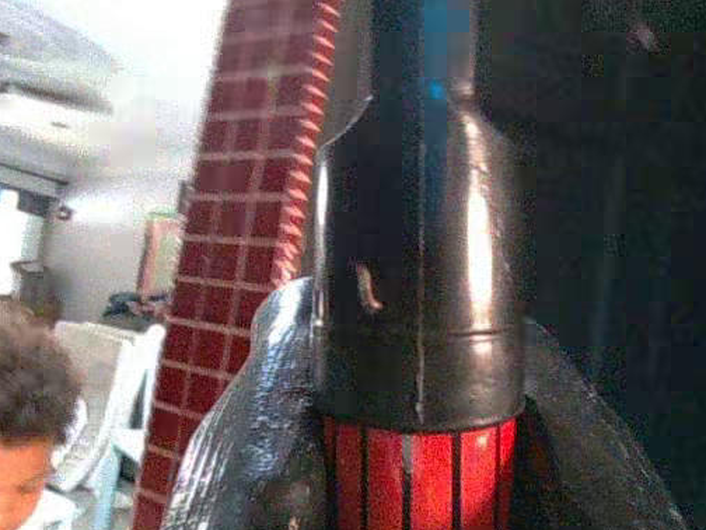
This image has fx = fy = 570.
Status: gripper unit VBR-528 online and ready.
Question: The point at (384, 412) or the point at (213, 257): which one is farther away from the camera? Use a full sentence.
Answer: Of the pair the point at (384, 412) and the point at (213, 257), the one farther out is the point at (213, 257).

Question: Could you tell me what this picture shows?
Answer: A close-up of a glossy black cylindrical object with a red striped part beneath it, in front of a dark red tiled surface, with a room and part of a person's head on the left.

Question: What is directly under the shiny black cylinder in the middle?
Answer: A red part with black vertical stripes is directly under the black cylinder.

Question: The red brick column @ (247, 225) to the point at (10, 435), how far? Use a full sentence.
Answer: From the red brick column @ (247, 225) to the point at (10, 435) it is 11.3 inches.

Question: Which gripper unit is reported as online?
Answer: VBR-528

Question: From the camera, how far is the red brick column @ (247, 225)? Use a full sentence.
Answer: The distance between the lens and the red brick column @ (247, 225) is 19.1 inches.

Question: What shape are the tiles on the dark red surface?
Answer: Roughly square or rectangular

Question: Can you tell how far the point at (307, 147) is from the camera? Use a full sentence.
Answer: The image puts the point at (307, 147) at a depth of 18.6 inches.

